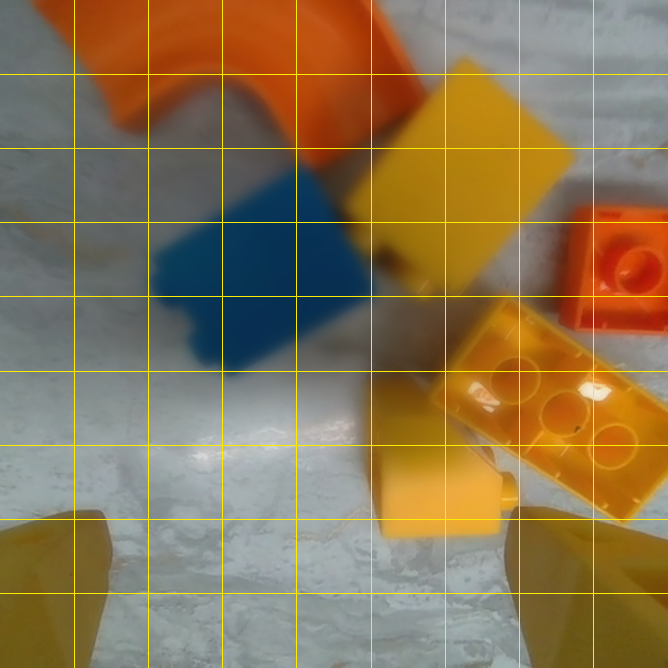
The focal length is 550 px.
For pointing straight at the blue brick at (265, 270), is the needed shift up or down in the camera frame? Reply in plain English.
Shift up.
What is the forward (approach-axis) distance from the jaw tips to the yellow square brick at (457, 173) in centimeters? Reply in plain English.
About 4.8 cm, forward only.
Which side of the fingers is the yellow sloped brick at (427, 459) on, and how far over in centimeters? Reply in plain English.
2.9 cm right.
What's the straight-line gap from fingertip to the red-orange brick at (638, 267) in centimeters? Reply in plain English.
Estimated at 11.2 cm.
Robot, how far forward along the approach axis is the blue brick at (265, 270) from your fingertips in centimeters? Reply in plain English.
Around 4.2 cm to go.
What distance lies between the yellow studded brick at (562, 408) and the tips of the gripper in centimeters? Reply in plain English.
Close to 8.1 cm.
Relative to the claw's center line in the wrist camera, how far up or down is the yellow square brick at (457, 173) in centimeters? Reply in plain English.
5.3 cm up.
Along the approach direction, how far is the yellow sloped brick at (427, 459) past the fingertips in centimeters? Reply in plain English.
Close to 3.3 cm.
